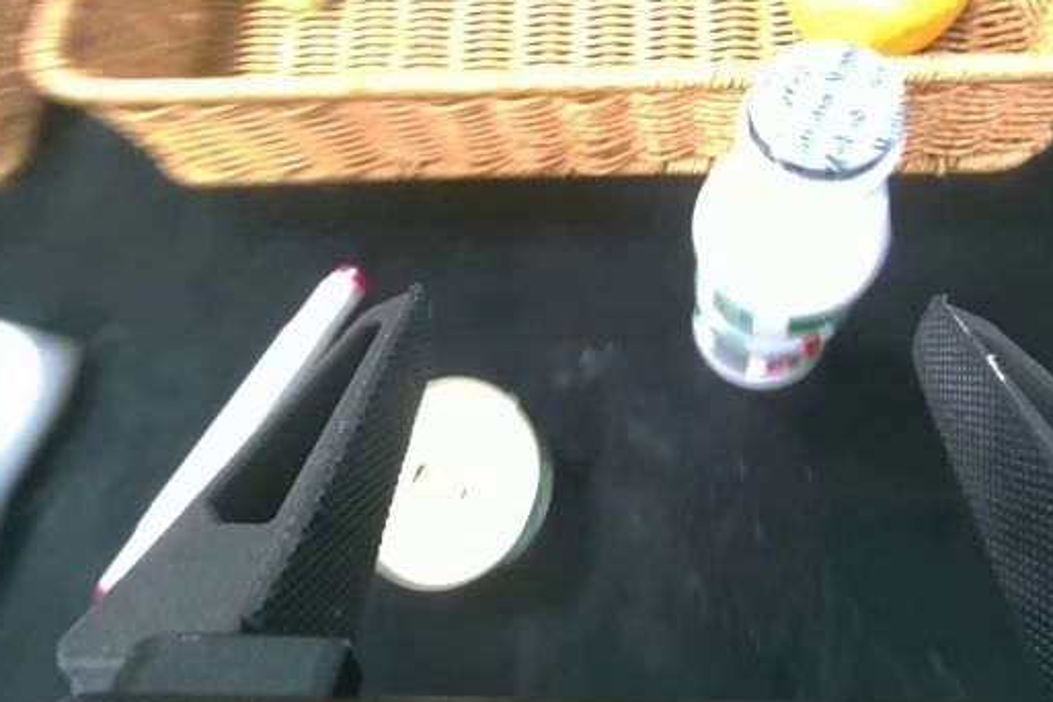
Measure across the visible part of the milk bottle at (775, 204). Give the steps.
Physical size ≈ 4.9 cm
Edge pixels: (708, 173), (885, 256)
Apparent size = sqrt((885 - 708)^2 + (256 - 173)^2) = 195 px
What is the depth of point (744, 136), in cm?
13.7
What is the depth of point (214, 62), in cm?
32.4
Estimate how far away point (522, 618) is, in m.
0.246
